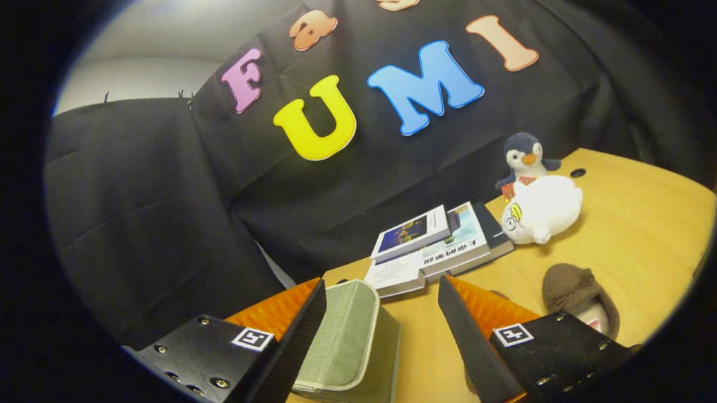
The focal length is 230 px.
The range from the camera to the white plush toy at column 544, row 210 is 35.4 centimeters.
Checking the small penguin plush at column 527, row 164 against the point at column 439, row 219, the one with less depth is the small penguin plush at column 527, row 164.
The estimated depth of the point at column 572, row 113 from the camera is 49.0 centimeters.
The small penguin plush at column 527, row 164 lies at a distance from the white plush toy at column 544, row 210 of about 15.8 centimeters.
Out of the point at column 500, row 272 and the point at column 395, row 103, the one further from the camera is the point at column 395, row 103.
